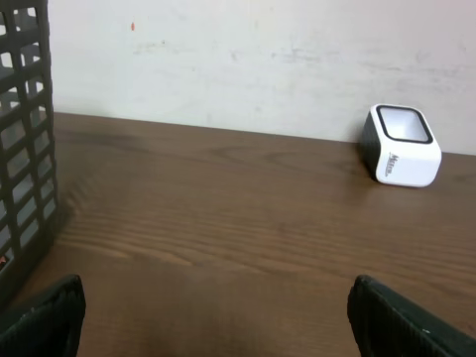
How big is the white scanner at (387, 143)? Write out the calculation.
True span ≈ 13.1 cm
Edges: (358, 140), (441, 150)
Span in the image = sqrt((441 - 358)^2 + (150 - 140)^2) = 84 px
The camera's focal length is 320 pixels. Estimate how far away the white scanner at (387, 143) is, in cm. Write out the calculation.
Depth = focal length * true span / span in the image = 320 * 13.1 / 84 = 49.9 cm
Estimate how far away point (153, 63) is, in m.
0.578
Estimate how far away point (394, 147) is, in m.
0.457
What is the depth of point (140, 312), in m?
0.272
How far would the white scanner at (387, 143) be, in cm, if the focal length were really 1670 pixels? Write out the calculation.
Depth = focal length * true span / span in the image = 1670 * 13.1 / 84 = 260.4 cm
